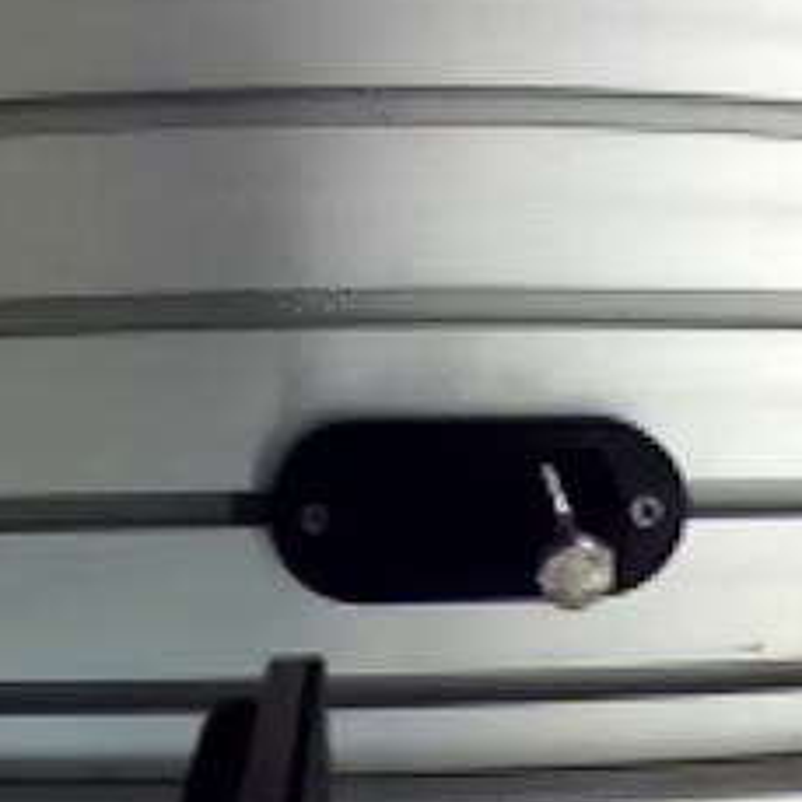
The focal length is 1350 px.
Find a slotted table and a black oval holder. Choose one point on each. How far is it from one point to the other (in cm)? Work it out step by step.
Slotted table: pixel (341, 211), depth ≈ 31.9 cm
Black oval holder: pixel (478, 513), depth ≈ 32.9 cm
Difference across the image ≈ 8.0 cm
Depth difference = 32.9 − 31.9 = 1.0 cm
Straight-line distance = √(difference across the image² + depth difference²) = √(8.0² + 1.0²) = 8.1 cm
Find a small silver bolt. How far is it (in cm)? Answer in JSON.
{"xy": [565, 555], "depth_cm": 29.3}
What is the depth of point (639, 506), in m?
0.334
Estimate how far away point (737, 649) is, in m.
0.356
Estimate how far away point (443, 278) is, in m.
0.325
